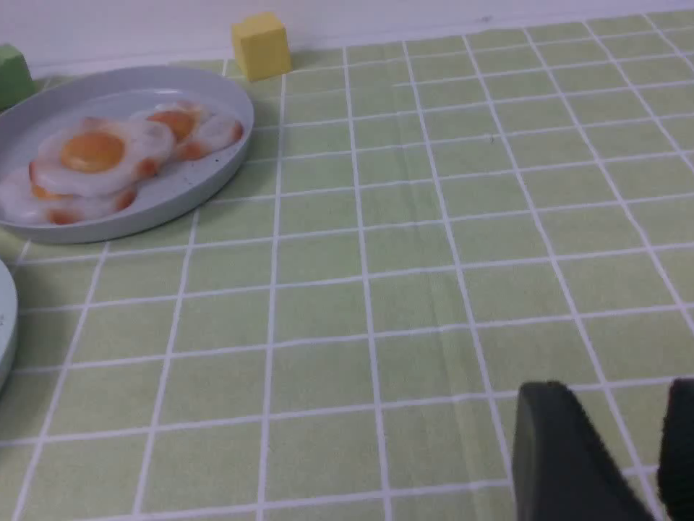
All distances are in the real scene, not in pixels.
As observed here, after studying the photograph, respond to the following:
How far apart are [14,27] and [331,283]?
1.284 feet

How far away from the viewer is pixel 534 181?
0.38 meters

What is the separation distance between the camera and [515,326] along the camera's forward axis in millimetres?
303

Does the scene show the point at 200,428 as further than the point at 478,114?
No

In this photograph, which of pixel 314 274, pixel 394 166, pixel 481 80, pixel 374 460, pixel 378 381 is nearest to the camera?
pixel 374 460

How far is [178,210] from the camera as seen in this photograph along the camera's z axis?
1.266 ft

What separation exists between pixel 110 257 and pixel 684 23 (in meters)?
0.46

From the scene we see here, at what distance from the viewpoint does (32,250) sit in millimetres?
382

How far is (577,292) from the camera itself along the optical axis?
0.32 meters

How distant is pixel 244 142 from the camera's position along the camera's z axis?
420mm

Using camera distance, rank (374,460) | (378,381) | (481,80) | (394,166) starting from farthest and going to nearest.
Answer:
(481,80), (394,166), (378,381), (374,460)

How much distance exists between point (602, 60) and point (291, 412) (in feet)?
1.18

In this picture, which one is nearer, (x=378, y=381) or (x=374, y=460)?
(x=374, y=460)

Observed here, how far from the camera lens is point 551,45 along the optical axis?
507mm

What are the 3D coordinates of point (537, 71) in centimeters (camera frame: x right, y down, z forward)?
(13.8, -13.6, 47.8)

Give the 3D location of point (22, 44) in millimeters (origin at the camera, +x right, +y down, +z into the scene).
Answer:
(-269, -179, 554)

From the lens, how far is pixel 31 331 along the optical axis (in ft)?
1.09

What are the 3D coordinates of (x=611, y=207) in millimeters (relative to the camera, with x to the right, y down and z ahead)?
(145, -29, 359)

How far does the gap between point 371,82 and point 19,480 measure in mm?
349

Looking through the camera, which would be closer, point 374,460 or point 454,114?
point 374,460

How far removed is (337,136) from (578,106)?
0.16 m

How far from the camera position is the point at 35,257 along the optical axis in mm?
376

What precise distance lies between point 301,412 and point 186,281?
10.9cm
